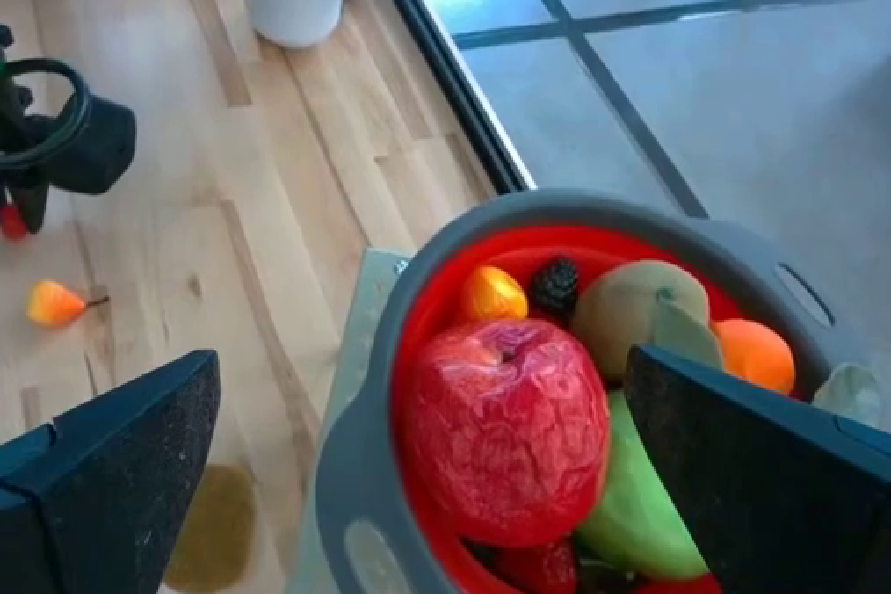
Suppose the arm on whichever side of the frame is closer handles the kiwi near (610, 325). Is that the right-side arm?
yes
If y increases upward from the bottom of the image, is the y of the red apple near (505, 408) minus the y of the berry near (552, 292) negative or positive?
negative
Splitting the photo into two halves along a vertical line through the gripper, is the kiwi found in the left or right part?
right
